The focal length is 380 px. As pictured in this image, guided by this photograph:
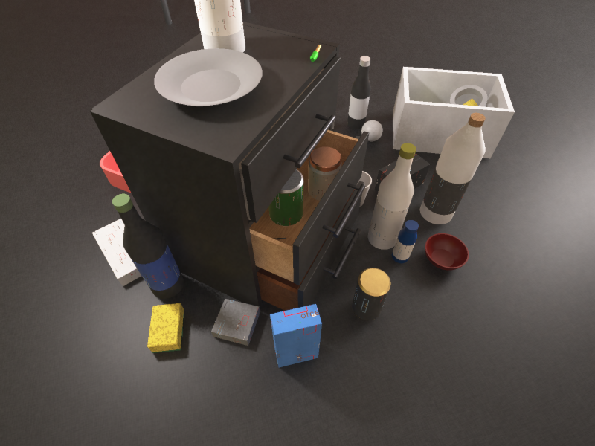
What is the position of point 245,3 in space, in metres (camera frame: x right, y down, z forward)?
(-0.248, -1.054, 1.799)

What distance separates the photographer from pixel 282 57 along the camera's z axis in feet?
2.230

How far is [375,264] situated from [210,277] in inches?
15.79

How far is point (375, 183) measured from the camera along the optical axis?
1074 mm

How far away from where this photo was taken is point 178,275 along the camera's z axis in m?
0.863

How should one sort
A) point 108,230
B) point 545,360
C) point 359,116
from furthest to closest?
point 359,116, point 108,230, point 545,360

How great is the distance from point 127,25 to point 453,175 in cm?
166.9

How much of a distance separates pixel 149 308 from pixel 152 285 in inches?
2.70

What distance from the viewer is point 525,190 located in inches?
42.76

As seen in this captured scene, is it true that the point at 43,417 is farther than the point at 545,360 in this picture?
No

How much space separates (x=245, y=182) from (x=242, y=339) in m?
0.382

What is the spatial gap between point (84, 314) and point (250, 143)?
2.016 feet

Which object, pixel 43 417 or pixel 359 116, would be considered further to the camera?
pixel 359 116

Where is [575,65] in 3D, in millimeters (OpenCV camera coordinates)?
(1126, -641, 1521)

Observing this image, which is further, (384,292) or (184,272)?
(184,272)

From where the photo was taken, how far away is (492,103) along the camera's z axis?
1.170m

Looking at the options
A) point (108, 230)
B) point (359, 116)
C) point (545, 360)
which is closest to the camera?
point (545, 360)

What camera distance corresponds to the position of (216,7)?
0.611 m

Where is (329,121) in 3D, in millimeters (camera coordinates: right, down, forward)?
(57, -184, 681)

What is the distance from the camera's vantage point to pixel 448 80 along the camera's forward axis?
1.191 metres

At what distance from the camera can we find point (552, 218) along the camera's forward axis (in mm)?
1020

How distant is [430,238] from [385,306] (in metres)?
0.214

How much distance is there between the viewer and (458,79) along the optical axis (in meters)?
1.184
